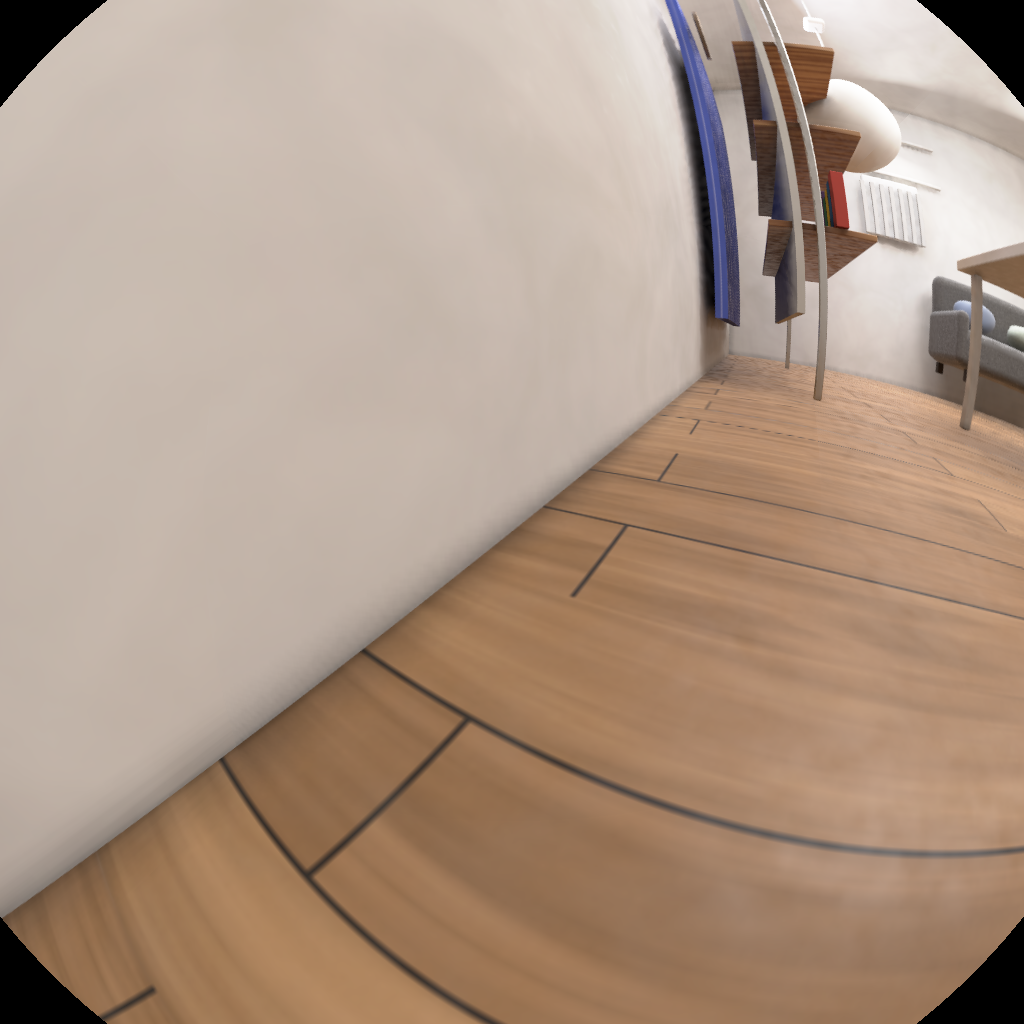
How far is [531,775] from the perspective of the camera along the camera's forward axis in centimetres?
16.9

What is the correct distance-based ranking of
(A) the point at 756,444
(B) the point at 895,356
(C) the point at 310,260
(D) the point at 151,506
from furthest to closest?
(B) the point at 895,356
(A) the point at 756,444
(C) the point at 310,260
(D) the point at 151,506

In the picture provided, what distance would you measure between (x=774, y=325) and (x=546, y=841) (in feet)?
12.077

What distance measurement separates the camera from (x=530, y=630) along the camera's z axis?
269 millimetres

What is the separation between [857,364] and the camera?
2217mm

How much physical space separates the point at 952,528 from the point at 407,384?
2.274ft

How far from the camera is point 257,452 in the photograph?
17.2 centimetres

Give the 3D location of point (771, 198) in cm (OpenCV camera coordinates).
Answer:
(144.6, -174.7, 134.8)

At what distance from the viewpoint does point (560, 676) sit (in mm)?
229

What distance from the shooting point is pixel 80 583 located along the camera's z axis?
0.097 metres

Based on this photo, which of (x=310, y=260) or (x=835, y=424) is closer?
(x=310, y=260)

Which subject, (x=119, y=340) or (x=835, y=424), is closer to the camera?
(x=119, y=340)

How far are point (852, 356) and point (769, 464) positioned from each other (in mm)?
3203

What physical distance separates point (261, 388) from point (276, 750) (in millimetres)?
206

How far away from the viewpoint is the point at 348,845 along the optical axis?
13.0 cm

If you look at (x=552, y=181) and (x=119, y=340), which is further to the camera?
(x=552, y=181)

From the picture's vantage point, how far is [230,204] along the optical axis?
11.5cm

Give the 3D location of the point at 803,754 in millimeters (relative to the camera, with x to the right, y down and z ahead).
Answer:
(161, 134, 146)

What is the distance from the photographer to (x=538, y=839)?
0.136 metres

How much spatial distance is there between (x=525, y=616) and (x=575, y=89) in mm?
667

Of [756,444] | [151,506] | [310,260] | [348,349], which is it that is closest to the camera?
[151,506]

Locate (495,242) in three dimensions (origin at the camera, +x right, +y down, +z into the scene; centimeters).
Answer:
(-1.4, -23.1, 28.2)

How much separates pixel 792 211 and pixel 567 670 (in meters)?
1.538
